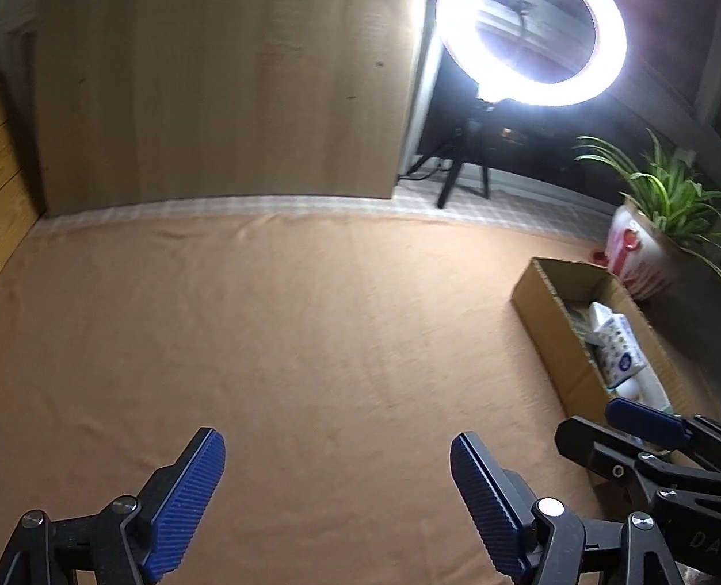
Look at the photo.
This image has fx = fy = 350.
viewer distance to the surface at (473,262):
45.6 cm
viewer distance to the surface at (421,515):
21.8 cm
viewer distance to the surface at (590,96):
39.9 cm
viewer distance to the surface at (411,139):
58.4 cm
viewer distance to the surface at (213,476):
8.6 cm
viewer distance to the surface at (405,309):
36.8 cm
